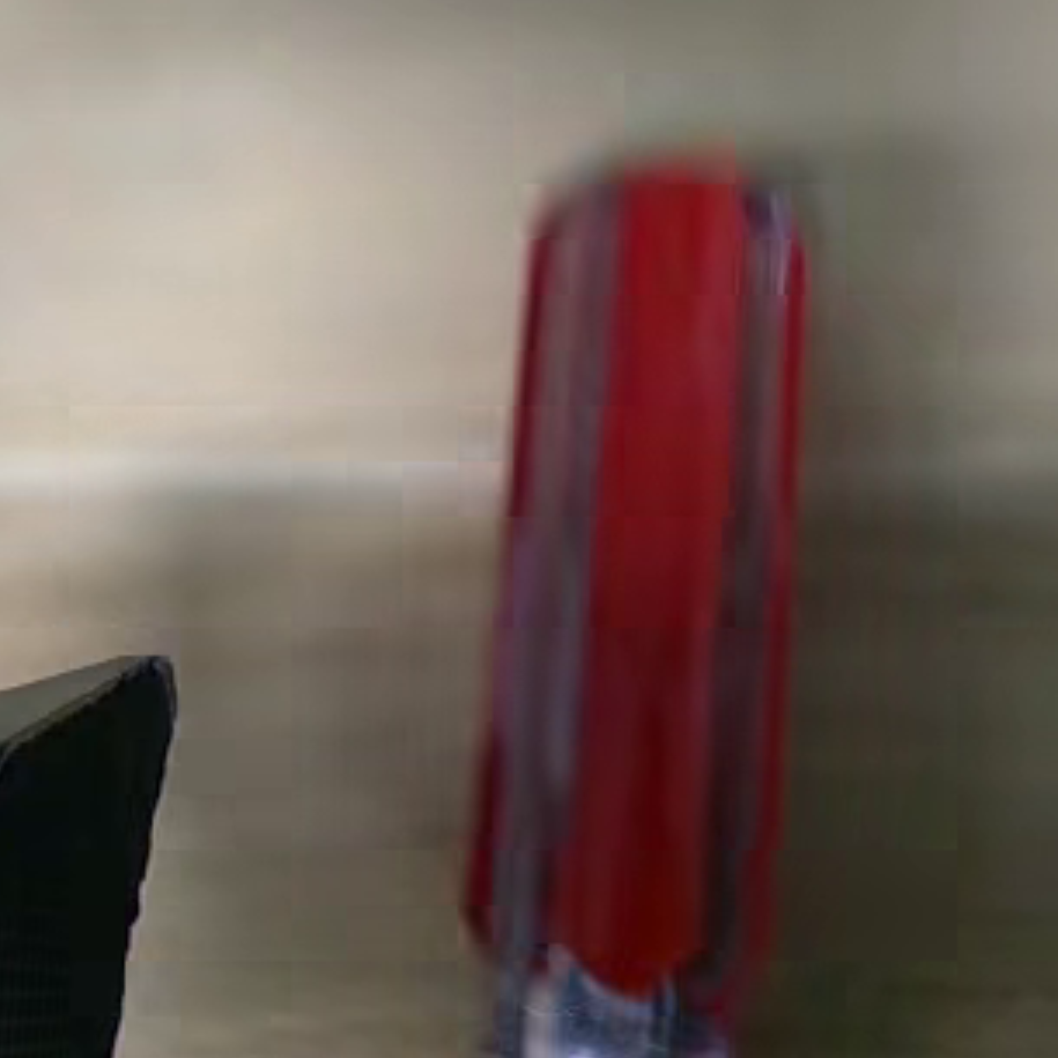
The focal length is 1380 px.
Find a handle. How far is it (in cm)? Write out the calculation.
Position in the image: (636, 747)
Endpoints: (479, 769), (780, 791)
Size in pixels = √((780 − 479)² + (791 − 769)²) = 302 px
Actual size ≈ 2.3 cm
Distance from the camera = focal length × actual size / size in pixels = 1380 × 2.3 / 302 = 10.5 cm
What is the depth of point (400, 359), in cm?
12.3
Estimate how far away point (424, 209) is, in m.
0.125
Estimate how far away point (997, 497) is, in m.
0.120
